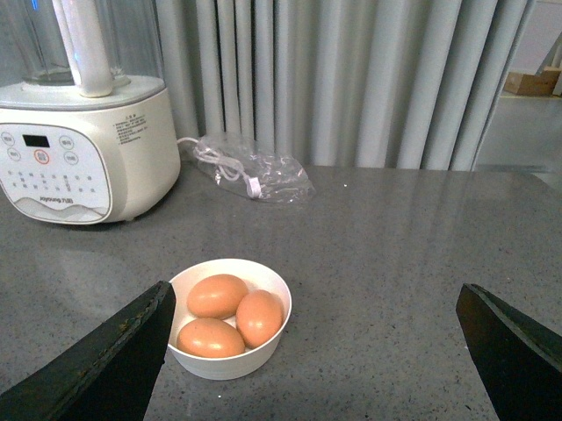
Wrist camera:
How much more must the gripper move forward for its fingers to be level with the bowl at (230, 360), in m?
0.094
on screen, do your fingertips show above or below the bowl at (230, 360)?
above
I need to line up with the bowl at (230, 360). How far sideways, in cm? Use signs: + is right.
-4.6
